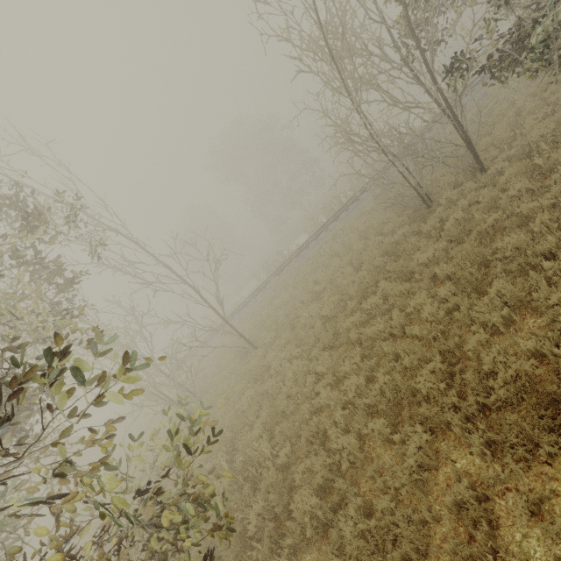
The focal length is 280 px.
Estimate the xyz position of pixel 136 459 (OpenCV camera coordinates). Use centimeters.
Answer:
(-209, 260, 407)

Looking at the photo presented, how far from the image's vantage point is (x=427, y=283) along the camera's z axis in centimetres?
730

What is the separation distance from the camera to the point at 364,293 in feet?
31.2

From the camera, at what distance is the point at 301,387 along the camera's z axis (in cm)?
833

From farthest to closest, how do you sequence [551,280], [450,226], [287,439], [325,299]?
[325,299]
[450,226]
[287,439]
[551,280]

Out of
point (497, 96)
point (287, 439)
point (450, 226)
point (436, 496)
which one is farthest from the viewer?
point (497, 96)

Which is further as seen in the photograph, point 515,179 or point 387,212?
point 387,212

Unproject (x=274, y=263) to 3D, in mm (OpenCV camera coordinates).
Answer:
(-547, -1642, 26938)

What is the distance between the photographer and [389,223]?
12273 millimetres

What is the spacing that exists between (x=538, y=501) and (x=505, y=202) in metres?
6.68

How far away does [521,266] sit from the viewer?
5.86 m

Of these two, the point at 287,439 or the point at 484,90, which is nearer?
the point at 287,439

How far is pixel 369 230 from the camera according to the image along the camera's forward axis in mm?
13789

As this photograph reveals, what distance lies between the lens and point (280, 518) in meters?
5.90

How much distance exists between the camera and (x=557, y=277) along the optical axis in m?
4.59

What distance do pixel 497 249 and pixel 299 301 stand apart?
9.54 meters

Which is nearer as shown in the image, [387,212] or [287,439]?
[287,439]

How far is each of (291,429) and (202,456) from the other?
15.8 ft

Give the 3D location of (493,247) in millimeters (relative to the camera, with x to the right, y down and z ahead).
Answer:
(4843, -749, 6391)

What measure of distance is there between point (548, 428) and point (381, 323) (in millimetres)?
3806

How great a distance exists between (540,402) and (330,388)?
415 centimetres

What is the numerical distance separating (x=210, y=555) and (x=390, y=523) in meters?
2.56

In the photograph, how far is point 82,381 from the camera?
227 centimetres
